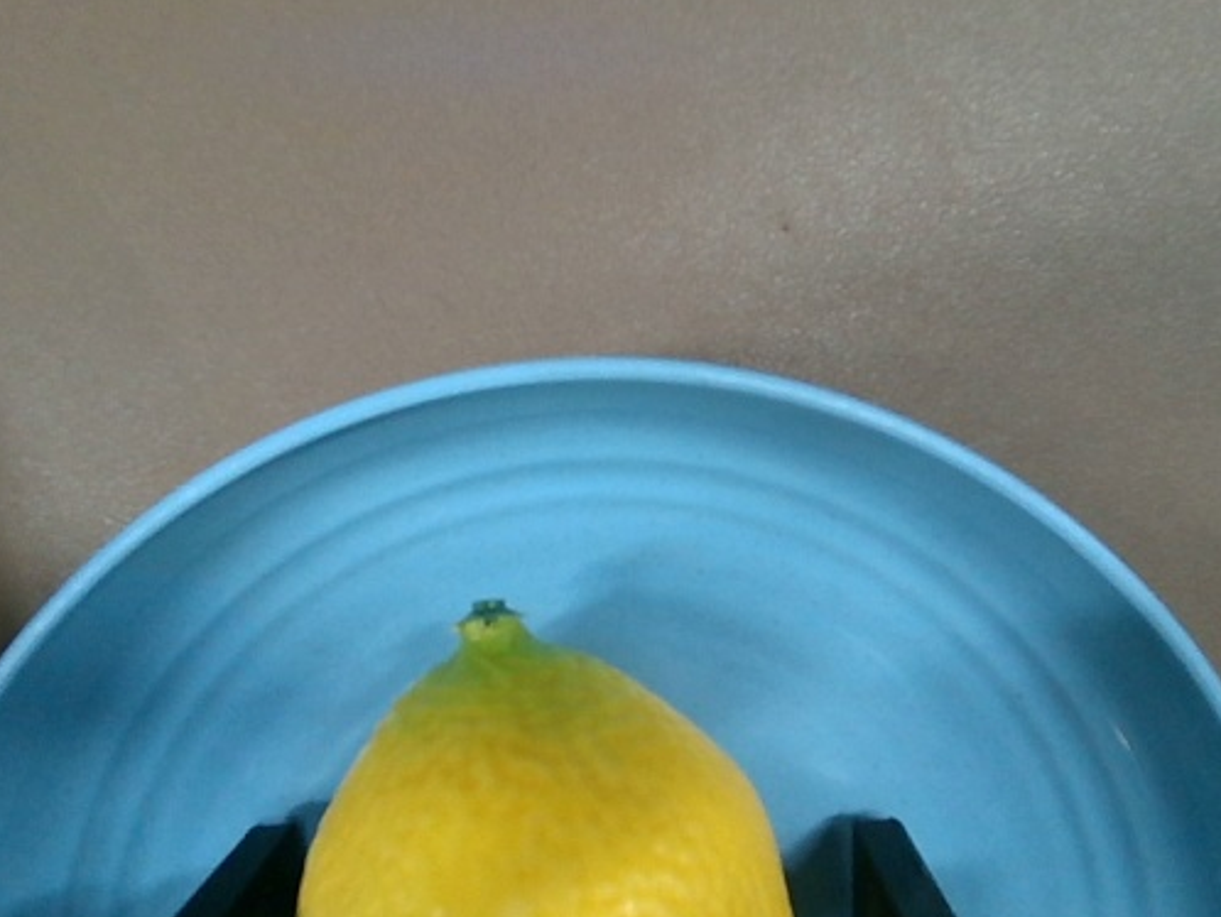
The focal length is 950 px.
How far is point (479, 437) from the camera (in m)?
0.127
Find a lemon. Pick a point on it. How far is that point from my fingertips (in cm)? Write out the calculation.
Where the fingertips would meet: at (581, 835), depth ≈ 16.4 cm
Lemon: at (552, 881), depth ≈ 9.8 cm
Ahead = object depth − fingertip depth = 9.8 − 16.4 = -6.6 cm
Right of the fingertips ≈ 0.1 cm
Down from the fingertips ≈ -1.9 cm
Distance = √(ahead² + right² + down²) = √((-6.6)² + 0.1² + (-1.9)²) = 6.9 cm
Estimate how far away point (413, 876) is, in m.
0.101
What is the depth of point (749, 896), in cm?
10.8
